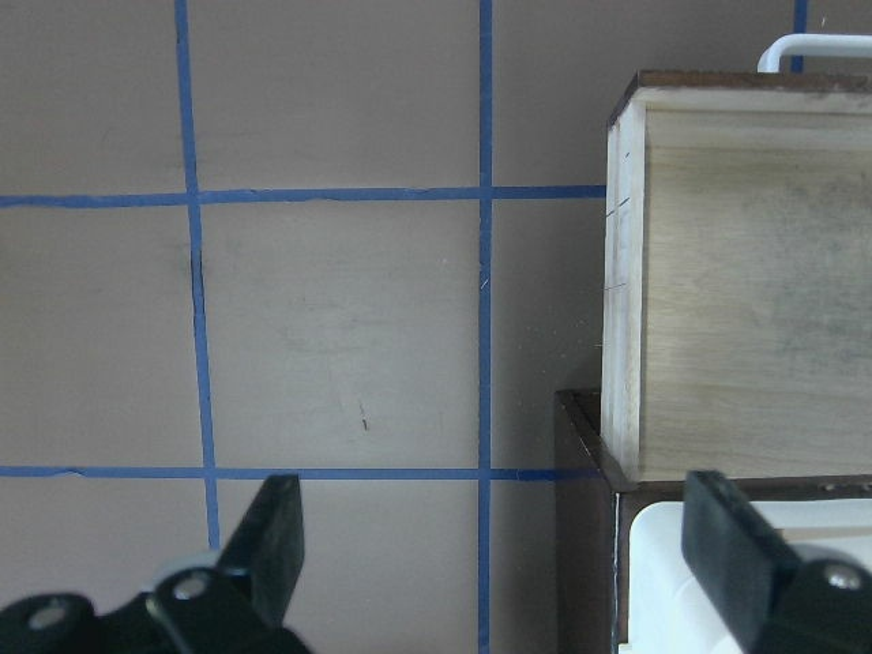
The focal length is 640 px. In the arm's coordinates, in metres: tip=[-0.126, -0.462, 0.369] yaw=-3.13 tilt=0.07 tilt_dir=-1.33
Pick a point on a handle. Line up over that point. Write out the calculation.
Handle: at (795, 44)
Where the gripper would land: (479, 313)
Gap right in the image ≈ 0.182 m
Gap up in the image ≈ 0.170 m
Image right, in the arm's axes = (cos(yaw), sin(yaw)) = (cos(-3.13), sin(-3.13)) = (-1.000, -0.012)
Image up, in the arm's axes = (-sin(yaw), cos(yaw)) = (0.012, -1.000)
Move = gap right × image right + gap up × image up = 0.182 × (-1.000, -0.012) + 0.170 × (0.012, -1.000) = (-0.180, -0.172) m
Goal = tip + move = (-0.126, -0.462) + (-0.180, -0.172) = (-0.306, -0.634) m
Distance to move = √((-0.180)² + (-0.172)²) = 0.249 m
Lined up to begin with (within 0.02 m)? 0.249 ≥ 0.02, so no
